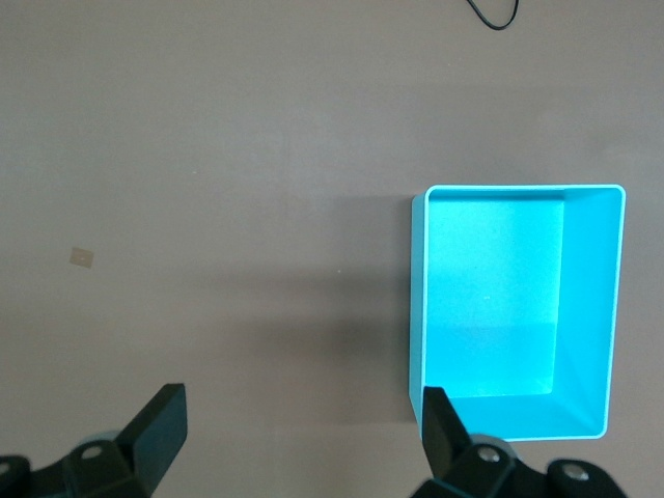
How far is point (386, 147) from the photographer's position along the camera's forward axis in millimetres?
548

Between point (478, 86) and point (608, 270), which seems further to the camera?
point (478, 86)

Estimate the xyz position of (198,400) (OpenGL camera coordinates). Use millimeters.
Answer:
(-196, -217, -575)

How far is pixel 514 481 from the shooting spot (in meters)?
0.098

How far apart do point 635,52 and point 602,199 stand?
0.750 ft

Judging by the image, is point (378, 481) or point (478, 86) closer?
point (478, 86)

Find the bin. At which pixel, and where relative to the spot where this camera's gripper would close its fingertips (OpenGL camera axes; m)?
[591, 311], offset (0.351, -0.021, -0.362)

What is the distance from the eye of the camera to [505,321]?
1.910 ft

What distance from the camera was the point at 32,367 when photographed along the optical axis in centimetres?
55.7

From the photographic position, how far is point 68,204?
1.754 ft

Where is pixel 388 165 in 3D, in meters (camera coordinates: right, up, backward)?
(0.074, 0.117, -0.551)

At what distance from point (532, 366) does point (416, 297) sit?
0.224 meters

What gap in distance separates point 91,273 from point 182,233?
0.136 m

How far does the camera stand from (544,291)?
580 mm

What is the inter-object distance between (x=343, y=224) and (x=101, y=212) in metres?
0.329

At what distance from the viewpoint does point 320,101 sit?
21.10 inches

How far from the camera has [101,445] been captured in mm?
109

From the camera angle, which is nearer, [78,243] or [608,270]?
[608,270]
